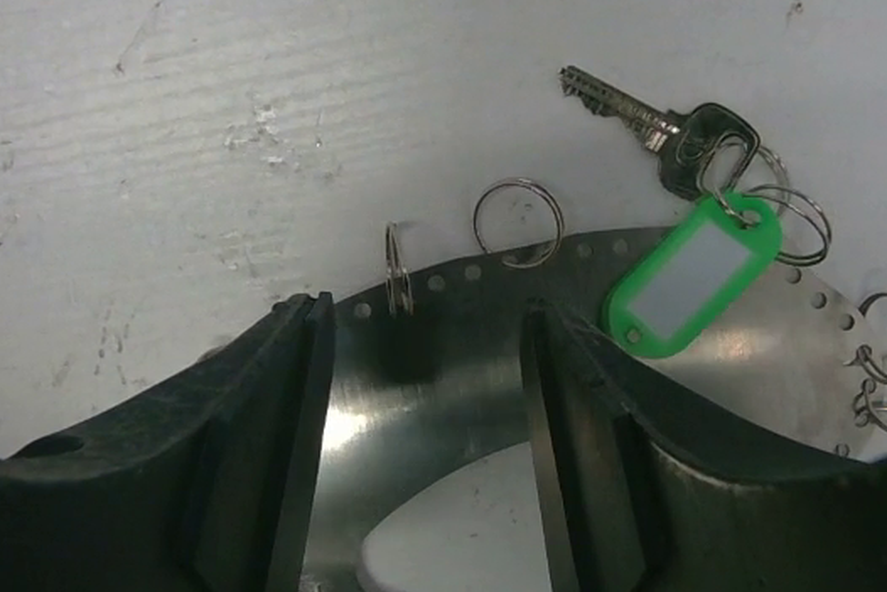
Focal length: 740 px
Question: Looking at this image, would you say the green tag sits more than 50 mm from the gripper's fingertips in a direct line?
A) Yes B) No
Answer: A

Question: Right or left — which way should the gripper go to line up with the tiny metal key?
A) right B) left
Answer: A

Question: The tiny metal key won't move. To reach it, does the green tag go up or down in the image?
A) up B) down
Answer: A

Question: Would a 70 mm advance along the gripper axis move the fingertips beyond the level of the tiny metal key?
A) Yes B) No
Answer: A

